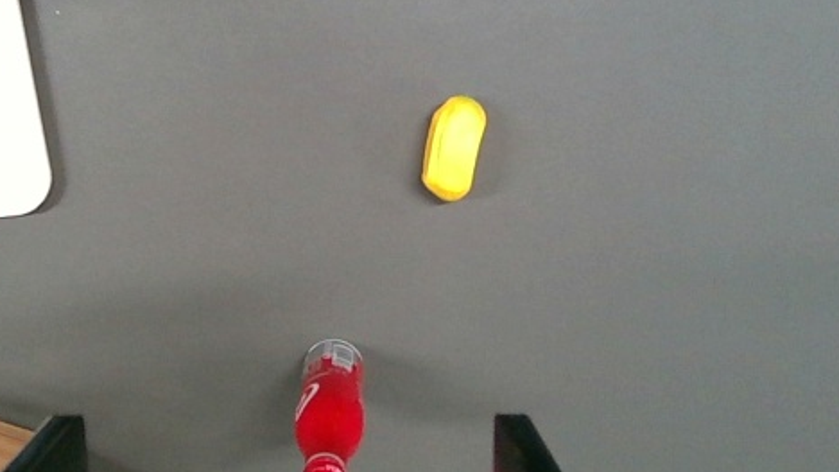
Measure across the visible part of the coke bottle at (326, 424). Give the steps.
Real size: about 5.3 cm
Edges: (294, 424), (364, 424)
Apparent size = 364 - 294 = 70 px
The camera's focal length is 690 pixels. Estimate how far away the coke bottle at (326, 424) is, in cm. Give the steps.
Depth = focal length * real size / apparent size = 690 * 5.3 / 70 = 52.2 cm
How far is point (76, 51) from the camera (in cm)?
57.1
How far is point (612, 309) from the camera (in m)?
0.60
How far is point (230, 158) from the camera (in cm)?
58.4
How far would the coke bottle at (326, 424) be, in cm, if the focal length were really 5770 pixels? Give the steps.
Depth = focal length * real size / apparent size = 5770 * 5.3 / 70 = 436.9 cm
